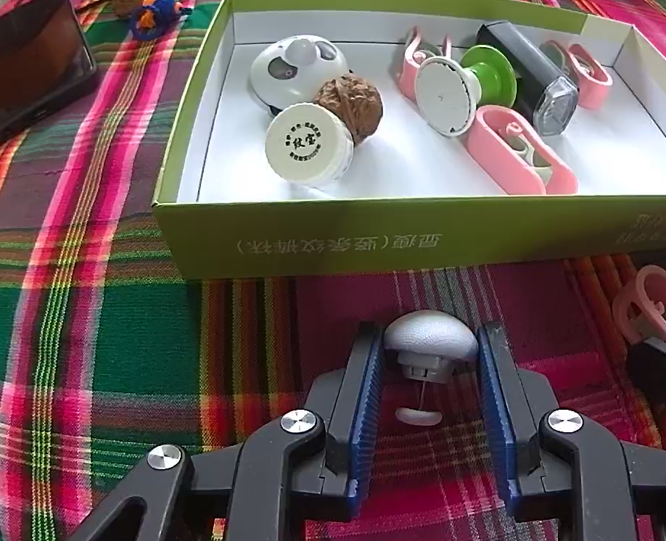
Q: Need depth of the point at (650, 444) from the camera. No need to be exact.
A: 0.11 metres
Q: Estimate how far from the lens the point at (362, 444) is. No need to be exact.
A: 0.08 metres
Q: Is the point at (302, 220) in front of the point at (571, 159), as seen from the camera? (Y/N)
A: Y
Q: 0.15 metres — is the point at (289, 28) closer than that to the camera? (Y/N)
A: N
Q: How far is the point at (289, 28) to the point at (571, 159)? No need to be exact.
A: 0.16 metres
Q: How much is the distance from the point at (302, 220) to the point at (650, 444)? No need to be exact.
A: 0.13 metres
